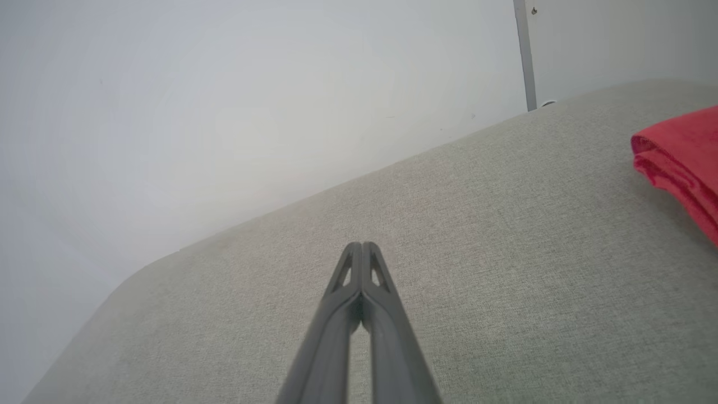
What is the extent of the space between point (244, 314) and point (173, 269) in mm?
301

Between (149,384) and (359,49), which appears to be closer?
(149,384)

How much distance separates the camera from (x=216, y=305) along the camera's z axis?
1.082 ft

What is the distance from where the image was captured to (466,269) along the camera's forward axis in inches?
8.58

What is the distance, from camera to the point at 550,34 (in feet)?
1.554

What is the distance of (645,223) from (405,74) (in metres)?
0.436

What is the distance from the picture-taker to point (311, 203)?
439 mm

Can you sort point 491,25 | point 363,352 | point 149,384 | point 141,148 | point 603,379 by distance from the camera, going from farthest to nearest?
point 141,148 → point 491,25 → point 149,384 → point 363,352 → point 603,379

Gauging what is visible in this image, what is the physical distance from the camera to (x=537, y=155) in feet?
0.960

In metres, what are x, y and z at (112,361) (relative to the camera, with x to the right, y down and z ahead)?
(-0.323, 0.210, 0.347)

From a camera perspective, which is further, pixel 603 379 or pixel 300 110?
pixel 300 110

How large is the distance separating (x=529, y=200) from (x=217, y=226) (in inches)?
28.87

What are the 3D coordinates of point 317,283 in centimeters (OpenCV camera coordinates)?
(-4.2, 8.3, 28.1)

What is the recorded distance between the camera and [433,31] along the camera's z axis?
18.82 inches

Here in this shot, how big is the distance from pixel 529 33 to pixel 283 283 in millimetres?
571

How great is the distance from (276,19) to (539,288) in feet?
1.802

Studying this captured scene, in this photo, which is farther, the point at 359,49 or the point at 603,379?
the point at 359,49

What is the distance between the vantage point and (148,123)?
0.591 m

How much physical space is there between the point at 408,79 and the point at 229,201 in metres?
0.516

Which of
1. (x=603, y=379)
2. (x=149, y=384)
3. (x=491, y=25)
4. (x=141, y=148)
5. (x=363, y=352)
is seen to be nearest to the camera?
(x=603, y=379)

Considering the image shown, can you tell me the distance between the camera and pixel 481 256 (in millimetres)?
220

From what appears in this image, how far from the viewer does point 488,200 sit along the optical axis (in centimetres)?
26.7

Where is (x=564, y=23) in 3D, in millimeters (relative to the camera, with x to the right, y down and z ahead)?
(358, -310, 464)
